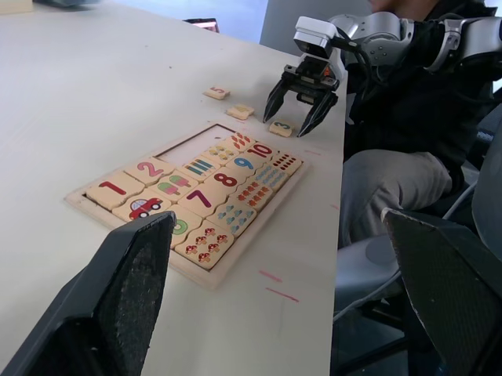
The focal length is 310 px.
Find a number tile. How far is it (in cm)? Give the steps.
Location: (206, 244)
Edge pixels: (190, 232), (221, 257)
Apparent size = sqrt((221 - 190)^2 + (257 - 232)^2) = 40 px
Real size: about 2.8 cm
Distance from the camera = focal length * real size / apparent size = 310 * 2.8 / 40 = 21.7 cm
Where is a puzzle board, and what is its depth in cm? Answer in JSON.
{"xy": [223, 180], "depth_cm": 27.0}
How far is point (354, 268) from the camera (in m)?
0.452
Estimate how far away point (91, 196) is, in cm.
21.8
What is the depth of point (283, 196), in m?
0.276
